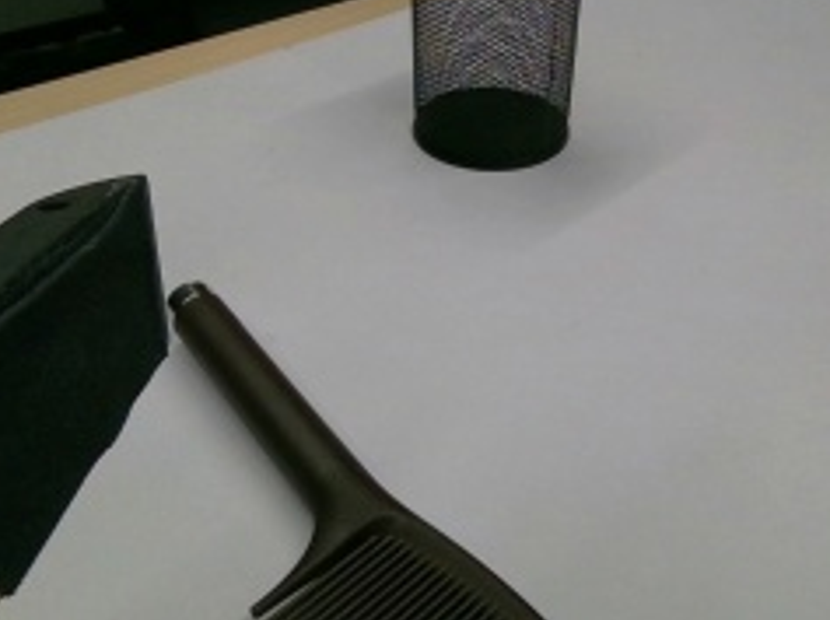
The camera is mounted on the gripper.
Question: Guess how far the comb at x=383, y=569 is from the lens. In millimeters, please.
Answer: 192 mm

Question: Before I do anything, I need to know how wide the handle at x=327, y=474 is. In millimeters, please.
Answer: 16 mm

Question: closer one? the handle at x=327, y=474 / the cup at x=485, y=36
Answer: the handle

